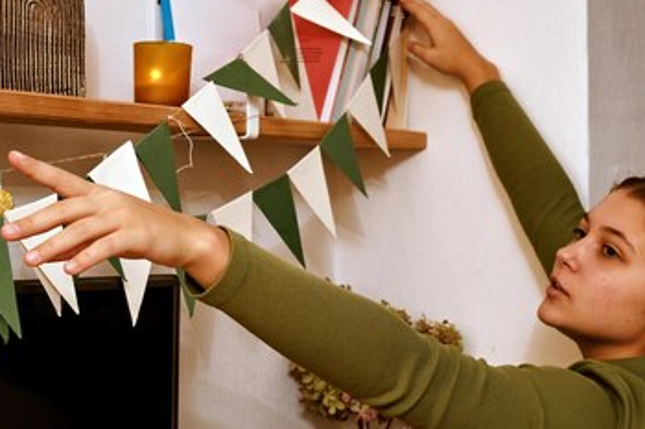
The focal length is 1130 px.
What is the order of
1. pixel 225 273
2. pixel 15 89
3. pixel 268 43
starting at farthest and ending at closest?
pixel 268 43
pixel 15 89
pixel 225 273

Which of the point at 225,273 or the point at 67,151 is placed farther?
the point at 67,151

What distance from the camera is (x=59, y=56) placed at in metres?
1.52

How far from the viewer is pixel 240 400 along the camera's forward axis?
198cm

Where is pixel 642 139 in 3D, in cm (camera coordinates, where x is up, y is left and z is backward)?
(12, -52, -187)

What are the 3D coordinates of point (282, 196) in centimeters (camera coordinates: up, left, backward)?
(3, 6, -167)

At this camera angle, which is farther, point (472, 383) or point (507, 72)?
point (507, 72)

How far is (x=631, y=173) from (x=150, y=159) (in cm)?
83

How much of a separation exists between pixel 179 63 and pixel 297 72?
0.30m

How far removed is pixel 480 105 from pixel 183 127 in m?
0.52

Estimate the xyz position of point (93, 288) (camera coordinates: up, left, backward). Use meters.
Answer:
(-0.10, 0.30, -1.49)

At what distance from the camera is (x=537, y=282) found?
1.83m

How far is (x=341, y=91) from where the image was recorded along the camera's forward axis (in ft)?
6.30

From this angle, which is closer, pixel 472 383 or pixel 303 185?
pixel 472 383

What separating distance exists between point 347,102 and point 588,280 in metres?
0.62

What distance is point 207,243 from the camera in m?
1.00

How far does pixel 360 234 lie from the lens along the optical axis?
2115mm

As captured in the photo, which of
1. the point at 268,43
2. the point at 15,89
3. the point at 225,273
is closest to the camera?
the point at 225,273

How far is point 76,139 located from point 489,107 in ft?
2.15

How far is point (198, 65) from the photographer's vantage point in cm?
180

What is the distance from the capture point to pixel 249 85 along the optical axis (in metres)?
1.63

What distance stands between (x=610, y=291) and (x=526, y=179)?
38 centimetres

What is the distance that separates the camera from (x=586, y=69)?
1785mm
